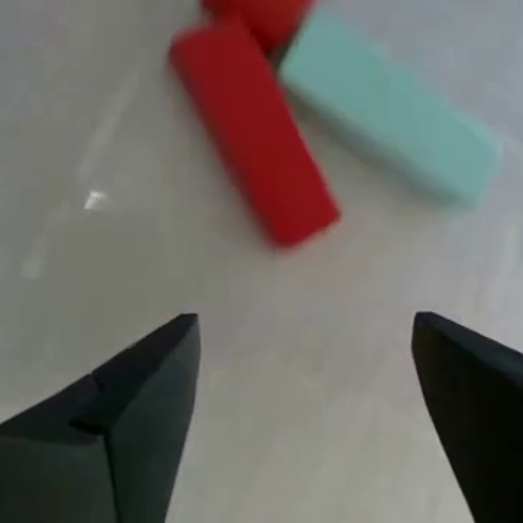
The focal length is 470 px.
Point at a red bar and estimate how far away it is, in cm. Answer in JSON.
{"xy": [215, 55], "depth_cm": 14.1}
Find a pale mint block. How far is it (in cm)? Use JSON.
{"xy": [365, 93], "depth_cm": 15.7}
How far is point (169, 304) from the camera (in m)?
0.152
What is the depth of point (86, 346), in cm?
14.4
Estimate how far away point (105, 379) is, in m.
0.072
